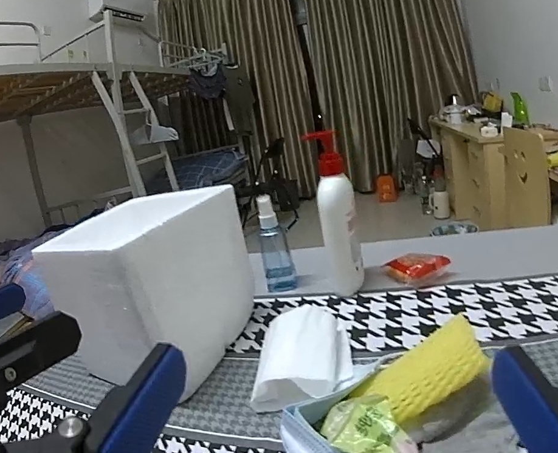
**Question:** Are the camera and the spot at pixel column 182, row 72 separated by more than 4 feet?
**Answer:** yes

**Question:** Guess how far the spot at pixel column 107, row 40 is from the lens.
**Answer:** 6.1 feet

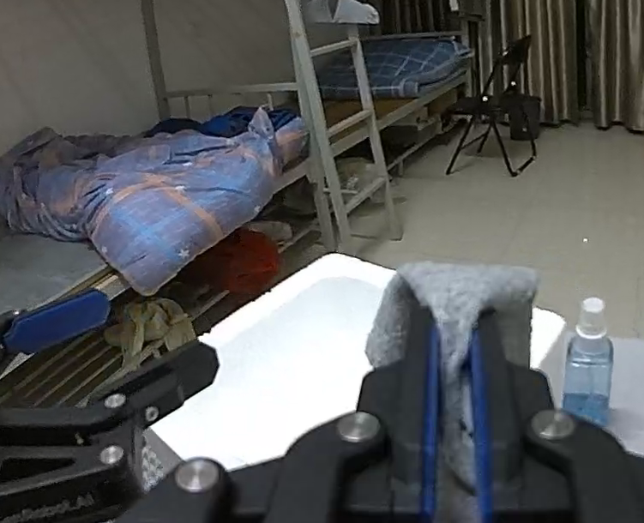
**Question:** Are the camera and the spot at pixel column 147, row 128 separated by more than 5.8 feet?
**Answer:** yes

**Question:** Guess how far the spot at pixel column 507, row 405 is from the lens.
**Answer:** 0.3 feet

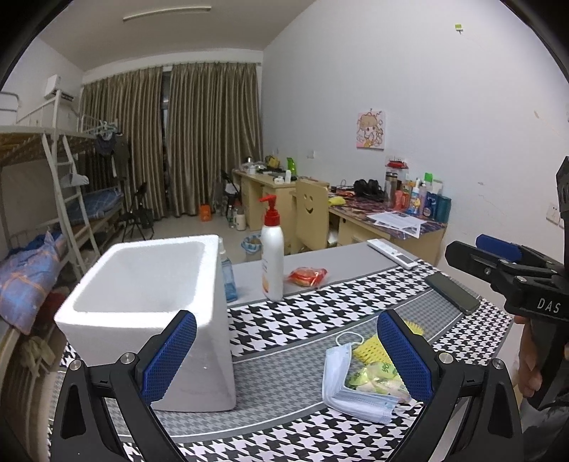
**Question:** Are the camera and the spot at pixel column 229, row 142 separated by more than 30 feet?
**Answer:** no

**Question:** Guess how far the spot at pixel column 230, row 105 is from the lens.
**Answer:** 10.1 feet

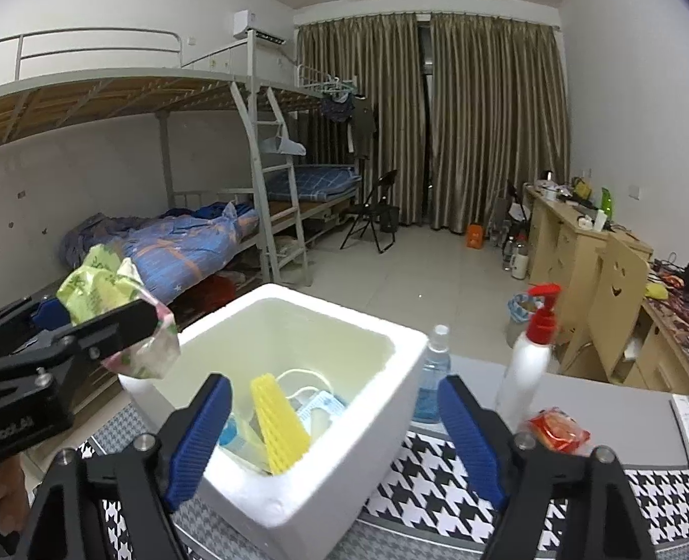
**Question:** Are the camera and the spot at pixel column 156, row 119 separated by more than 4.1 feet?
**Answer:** yes

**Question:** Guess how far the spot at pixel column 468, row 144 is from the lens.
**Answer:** 10.1 feet

